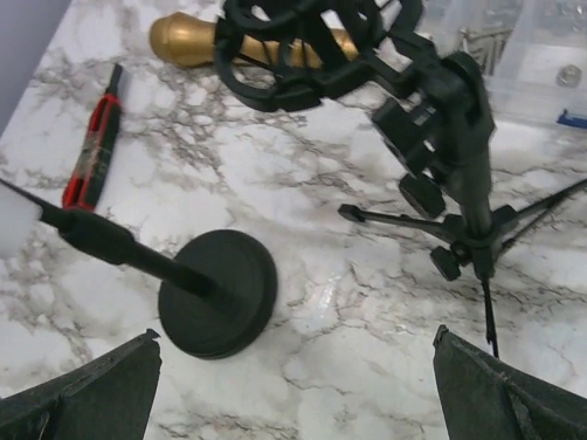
The gap from the gripper tips to the stand at <219, 289> is around 9.2 inches.
The approach depth from the fingertips to the gold microphone is about 14.9 inches.
Aligning the TCP with the gold microphone requires a shift to the left.
